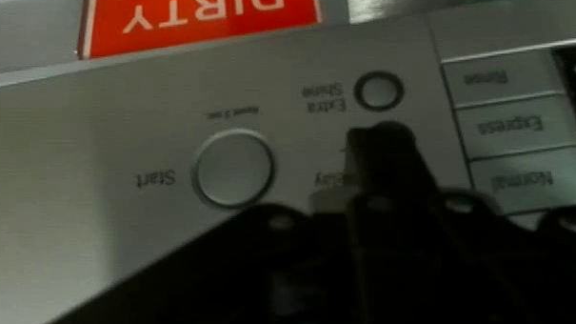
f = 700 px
Between pixel <198, 23> and pixel <281, 111>, the more distant from the lens is pixel <198, 23>.
Going straight from pixel <252, 4> to pixel <205, 163> covers 67 mm.
The actual distance between pixel <142, 111> and pixel <198, 23> is close to 42 mm.
